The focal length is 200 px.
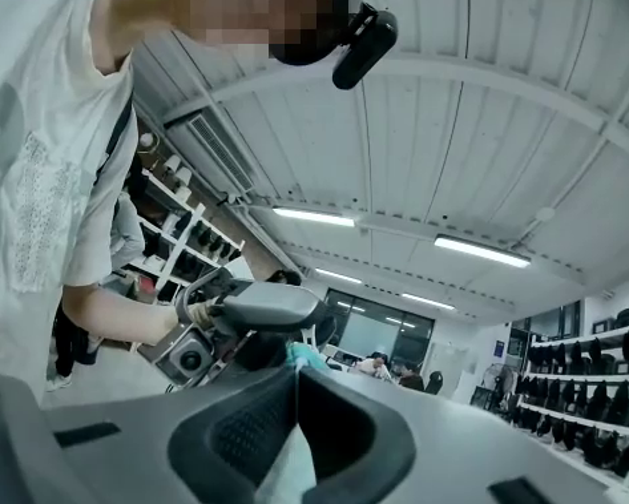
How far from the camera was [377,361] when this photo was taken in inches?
121.44

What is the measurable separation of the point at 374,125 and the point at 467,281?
343.7 cm

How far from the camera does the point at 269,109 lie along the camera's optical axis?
184.7 centimetres

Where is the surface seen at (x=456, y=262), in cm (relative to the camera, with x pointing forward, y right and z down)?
(307.1, 241.8, 14.4)

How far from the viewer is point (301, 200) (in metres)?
3.26

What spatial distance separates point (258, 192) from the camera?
345.8 cm

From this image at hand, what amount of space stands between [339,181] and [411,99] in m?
1.33

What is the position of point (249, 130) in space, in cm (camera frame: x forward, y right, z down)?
(219.4, -76.4, -148.8)

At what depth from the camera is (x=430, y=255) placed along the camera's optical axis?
10.636 ft

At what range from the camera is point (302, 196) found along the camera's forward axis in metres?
3.15

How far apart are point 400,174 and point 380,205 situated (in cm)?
63.5

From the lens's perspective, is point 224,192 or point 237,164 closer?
point 237,164

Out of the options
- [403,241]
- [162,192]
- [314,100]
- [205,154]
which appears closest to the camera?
[314,100]

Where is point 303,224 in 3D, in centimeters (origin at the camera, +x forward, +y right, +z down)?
(399.5, -20.7, -55.9)

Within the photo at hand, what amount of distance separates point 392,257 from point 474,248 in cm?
192.1

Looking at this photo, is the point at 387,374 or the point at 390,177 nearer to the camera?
the point at 390,177

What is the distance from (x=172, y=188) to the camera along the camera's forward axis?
83.48 inches

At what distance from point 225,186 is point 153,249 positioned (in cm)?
166.7

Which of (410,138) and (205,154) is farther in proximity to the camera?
(205,154)

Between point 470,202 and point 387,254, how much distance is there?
6.596ft

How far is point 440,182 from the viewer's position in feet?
6.32

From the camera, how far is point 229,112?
1981 mm

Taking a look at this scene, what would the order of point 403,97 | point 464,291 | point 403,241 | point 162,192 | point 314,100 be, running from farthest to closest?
point 464,291
point 403,241
point 162,192
point 314,100
point 403,97
